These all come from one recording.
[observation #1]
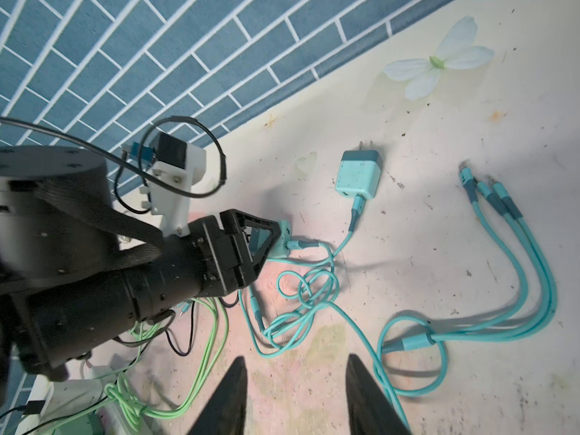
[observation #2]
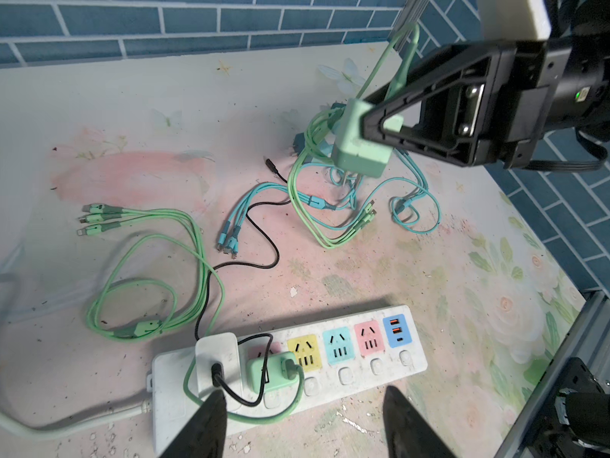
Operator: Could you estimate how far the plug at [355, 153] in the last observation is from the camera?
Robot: 7.8 inches
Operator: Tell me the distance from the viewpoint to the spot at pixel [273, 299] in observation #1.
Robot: 11.4 inches
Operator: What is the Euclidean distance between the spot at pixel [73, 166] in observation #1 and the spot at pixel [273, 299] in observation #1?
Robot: 8.6 inches
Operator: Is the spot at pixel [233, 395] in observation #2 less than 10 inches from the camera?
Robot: yes
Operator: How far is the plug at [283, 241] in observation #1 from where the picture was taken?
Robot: 11.6 inches
